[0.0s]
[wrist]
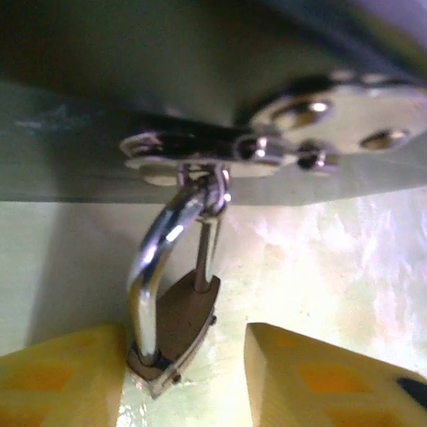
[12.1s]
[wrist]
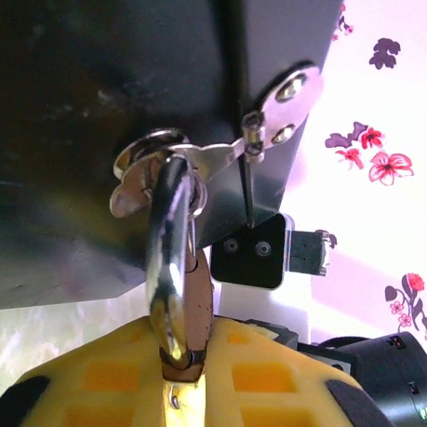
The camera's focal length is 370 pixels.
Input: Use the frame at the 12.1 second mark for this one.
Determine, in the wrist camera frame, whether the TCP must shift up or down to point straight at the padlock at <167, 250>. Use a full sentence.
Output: Aiming the end effector at the padlock at <167, 250> requires, in the camera image, a move up.
